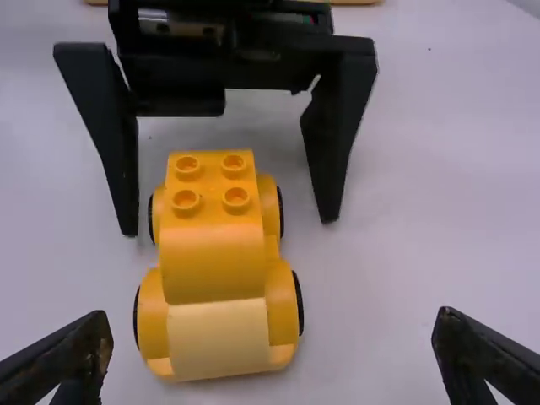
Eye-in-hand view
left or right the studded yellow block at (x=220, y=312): left
